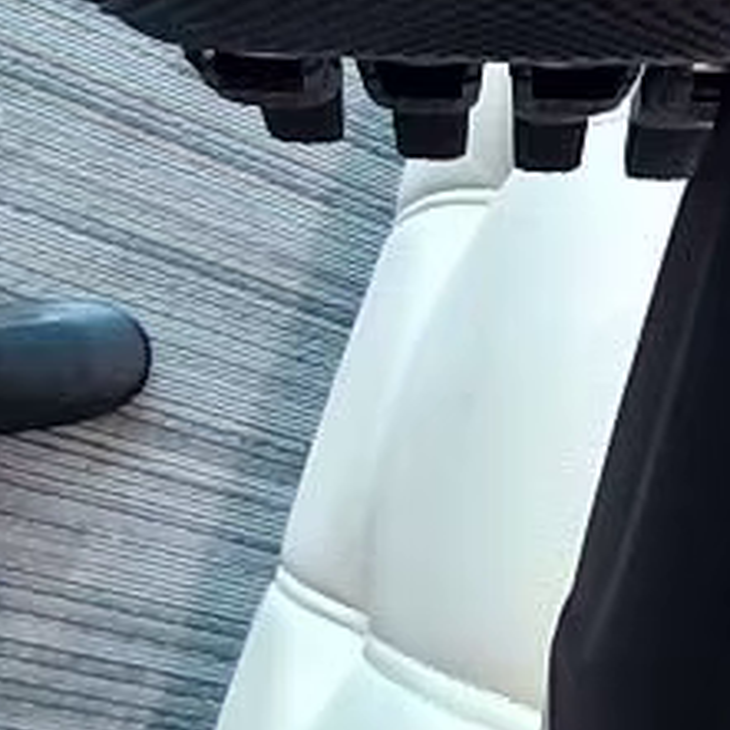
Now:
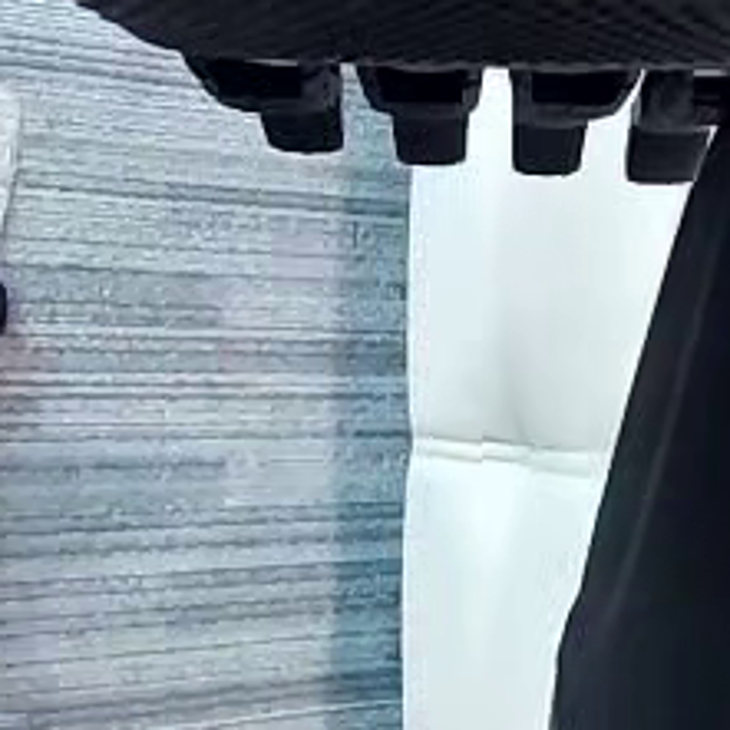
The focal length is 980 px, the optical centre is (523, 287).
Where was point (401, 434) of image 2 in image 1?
[276, 551]
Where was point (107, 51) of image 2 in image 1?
[109, 88]
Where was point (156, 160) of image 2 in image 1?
[121, 205]
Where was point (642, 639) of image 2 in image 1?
on the gripper
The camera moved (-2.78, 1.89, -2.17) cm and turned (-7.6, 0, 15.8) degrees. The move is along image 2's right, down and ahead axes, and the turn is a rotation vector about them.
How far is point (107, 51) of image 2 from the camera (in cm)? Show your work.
Match in image 1: (109, 88)
Lens distortion: small
Without the rotation = (109, 88) rotated by (7.6, 0, -15.8) degrees = (39, 76)
Disparity in x = 39 - 107 = -68 px
Pixels from centre = 39 - 523 = -484 px
Depth = (focal length * move right - pixels from centre * move ahead) / disparity = (980 * (-2.78) - (-484) * (-2.17)) / (-68) = (-2724.4 - 1050.28) / (-68) = -3774.68 / (-68) = 55.5 cm
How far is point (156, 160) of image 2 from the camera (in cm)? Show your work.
Match in image 1: (121, 205)
Lens distortion: small
Without the rotation = (121, 205) rotated by (7.6, 0, -15.8) degrees = (91, 189)
Disparity in x = 91 - 156 = -65 px
Pixels from centre = 91 - 523 = -432 px
Depth = (focal length * move right - pixels from centre * move ahead) / disparity = (980 * (-2.78) - (-432) * (-2.17)) / (-65) = (-2724.4 - 937.44) / (-65) = -3661.84 / (-65) = 56.3 cm
